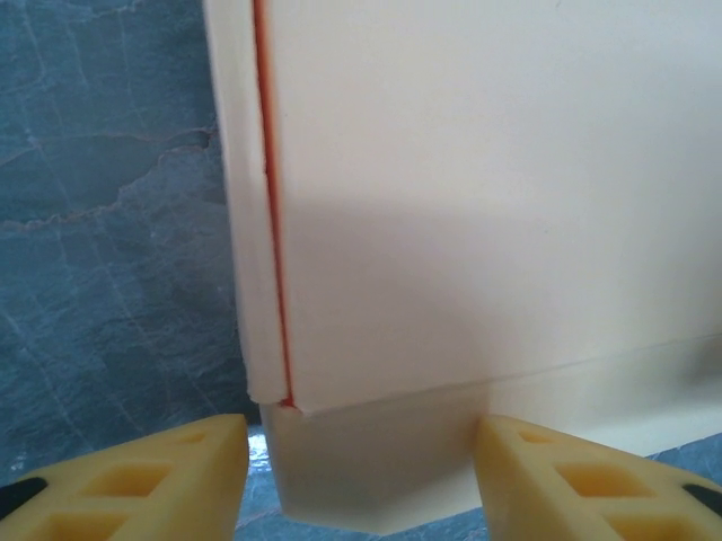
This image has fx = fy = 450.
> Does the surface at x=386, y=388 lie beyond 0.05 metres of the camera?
Yep
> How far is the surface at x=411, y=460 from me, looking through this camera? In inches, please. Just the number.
3.5
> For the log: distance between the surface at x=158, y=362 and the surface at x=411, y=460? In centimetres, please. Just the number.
6.6
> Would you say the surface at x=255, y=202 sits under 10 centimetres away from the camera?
Yep
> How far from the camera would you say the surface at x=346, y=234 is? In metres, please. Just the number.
0.077
